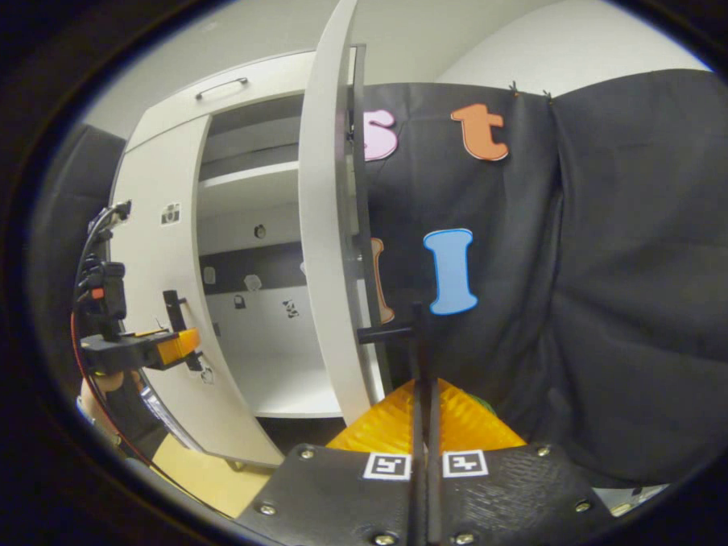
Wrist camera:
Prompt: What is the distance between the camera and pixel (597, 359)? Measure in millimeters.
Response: Roughly 525 mm.

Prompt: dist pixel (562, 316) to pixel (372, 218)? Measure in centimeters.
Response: Roughly 75.1 cm.

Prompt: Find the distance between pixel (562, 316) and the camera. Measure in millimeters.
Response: Roughly 677 mm.

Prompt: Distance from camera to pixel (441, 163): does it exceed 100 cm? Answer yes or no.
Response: No.

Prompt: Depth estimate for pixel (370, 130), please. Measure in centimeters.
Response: Roughly 72.3 cm.

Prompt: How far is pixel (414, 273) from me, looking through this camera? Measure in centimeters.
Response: Roughly 79.3 cm.

